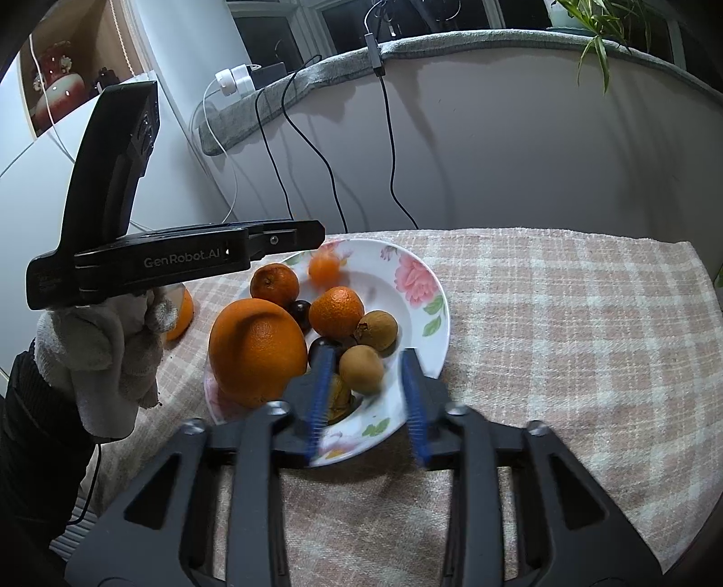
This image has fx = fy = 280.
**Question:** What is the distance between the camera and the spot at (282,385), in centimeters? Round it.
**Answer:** Its depth is about 14 cm.

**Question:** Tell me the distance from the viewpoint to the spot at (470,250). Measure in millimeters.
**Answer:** Depth: 229 mm.

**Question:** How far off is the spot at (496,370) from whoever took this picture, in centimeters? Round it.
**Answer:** 15 cm from the camera.

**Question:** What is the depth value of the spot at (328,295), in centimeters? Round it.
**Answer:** Somewhere near 18 cm.

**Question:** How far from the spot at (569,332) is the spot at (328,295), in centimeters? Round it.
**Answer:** Roughly 17 cm.

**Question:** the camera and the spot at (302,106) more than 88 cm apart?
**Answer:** No.

